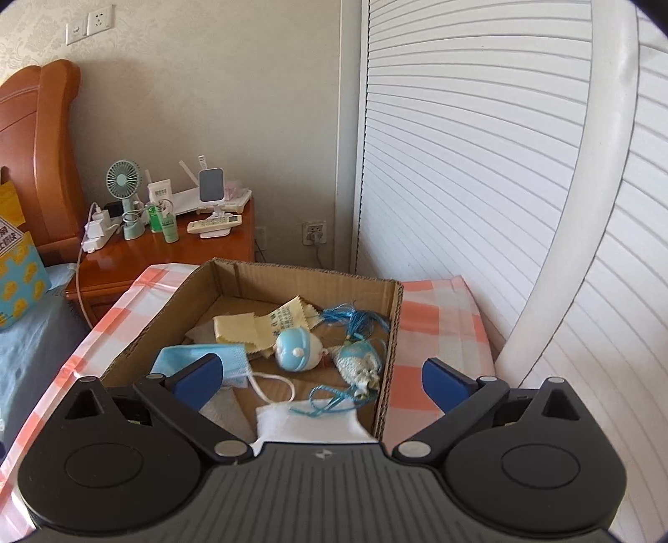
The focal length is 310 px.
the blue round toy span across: 0.048 meters
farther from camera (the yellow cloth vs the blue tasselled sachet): the yellow cloth
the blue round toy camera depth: 0.297 meters
